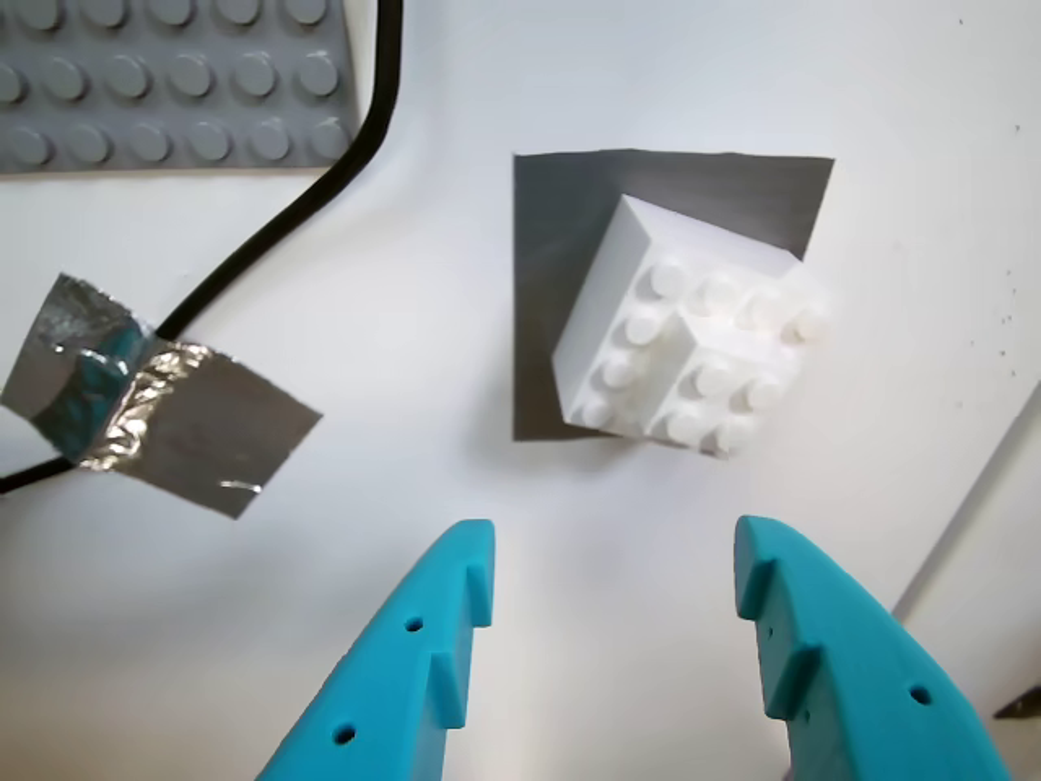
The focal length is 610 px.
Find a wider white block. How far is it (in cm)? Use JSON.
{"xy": [692, 329], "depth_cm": 7.6}
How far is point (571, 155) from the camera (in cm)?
8.6
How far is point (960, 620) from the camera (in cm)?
16.2
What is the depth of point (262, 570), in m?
0.133
